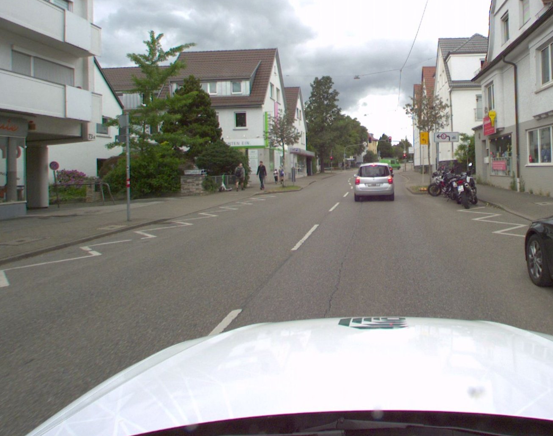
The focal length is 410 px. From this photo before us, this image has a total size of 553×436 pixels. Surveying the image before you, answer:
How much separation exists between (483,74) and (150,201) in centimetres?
1740

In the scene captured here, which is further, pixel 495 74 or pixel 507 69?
pixel 495 74

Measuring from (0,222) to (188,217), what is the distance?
4956 millimetres

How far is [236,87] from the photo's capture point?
3589cm

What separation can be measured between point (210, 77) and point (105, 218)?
81.2 feet

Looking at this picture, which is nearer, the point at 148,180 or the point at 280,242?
the point at 280,242

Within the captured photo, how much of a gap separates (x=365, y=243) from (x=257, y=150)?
28.6m

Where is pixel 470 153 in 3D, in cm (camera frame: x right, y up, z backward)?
(1414, 451, -2755)

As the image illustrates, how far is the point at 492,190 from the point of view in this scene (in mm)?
18147

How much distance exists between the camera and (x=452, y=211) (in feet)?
39.7

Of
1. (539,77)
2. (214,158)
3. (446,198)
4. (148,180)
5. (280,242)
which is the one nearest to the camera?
(280,242)

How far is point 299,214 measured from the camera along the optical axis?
1313 centimetres

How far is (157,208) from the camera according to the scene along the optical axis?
17231mm

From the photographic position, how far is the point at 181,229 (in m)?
11.8

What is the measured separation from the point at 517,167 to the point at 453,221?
351 inches

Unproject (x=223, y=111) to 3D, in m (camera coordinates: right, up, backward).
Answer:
(-4.32, 9.04, -35.90)

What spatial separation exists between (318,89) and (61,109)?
62.2m

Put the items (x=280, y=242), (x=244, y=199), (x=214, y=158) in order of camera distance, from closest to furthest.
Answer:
(x=280, y=242) → (x=244, y=199) → (x=214, y=158)

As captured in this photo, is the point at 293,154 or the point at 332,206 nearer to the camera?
the point at 332,206

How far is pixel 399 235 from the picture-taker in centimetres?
839

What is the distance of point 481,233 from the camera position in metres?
8.29

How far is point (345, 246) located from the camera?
25.1ft

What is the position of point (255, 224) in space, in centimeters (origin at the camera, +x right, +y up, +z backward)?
(-46, -15, -1156)
